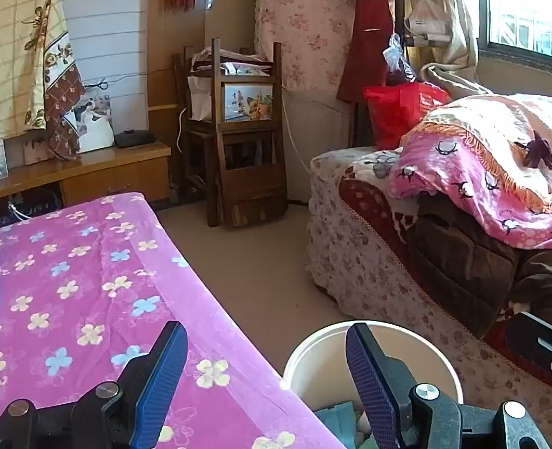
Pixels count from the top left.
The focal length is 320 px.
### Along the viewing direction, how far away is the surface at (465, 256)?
56.9 cm

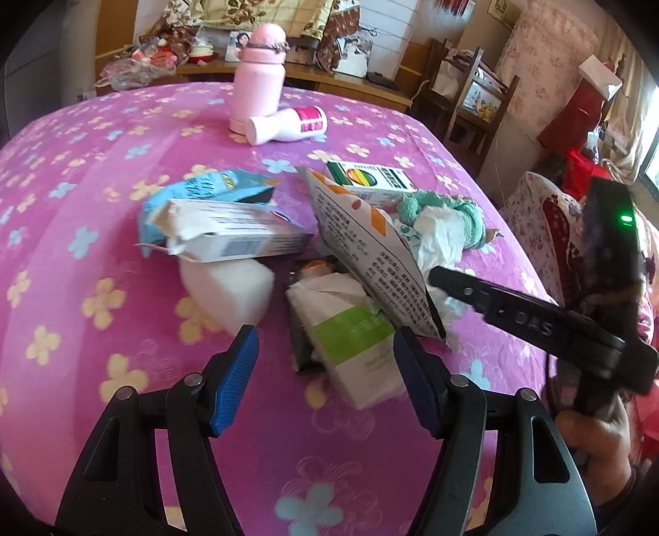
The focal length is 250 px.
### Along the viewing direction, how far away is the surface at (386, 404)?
14.3 cm

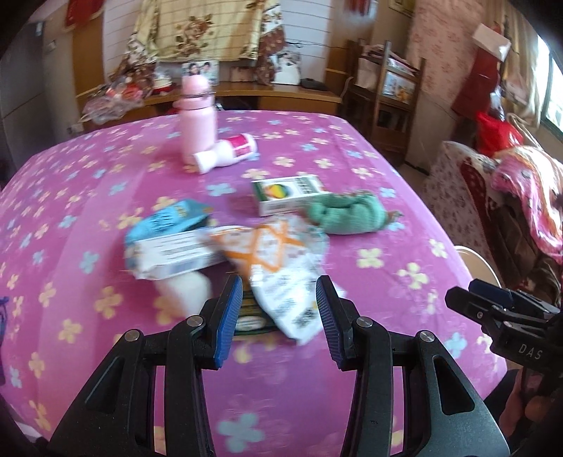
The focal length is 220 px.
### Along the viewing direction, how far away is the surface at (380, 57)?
91.9 cm

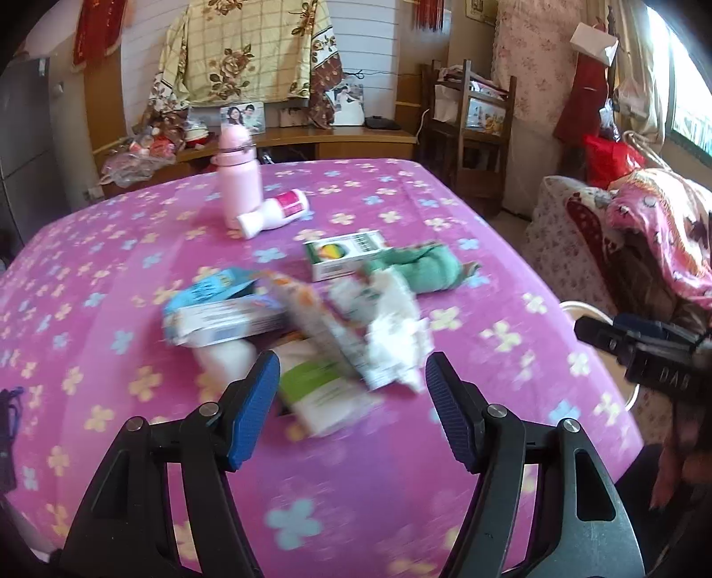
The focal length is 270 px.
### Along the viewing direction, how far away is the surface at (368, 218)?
44.9 cm

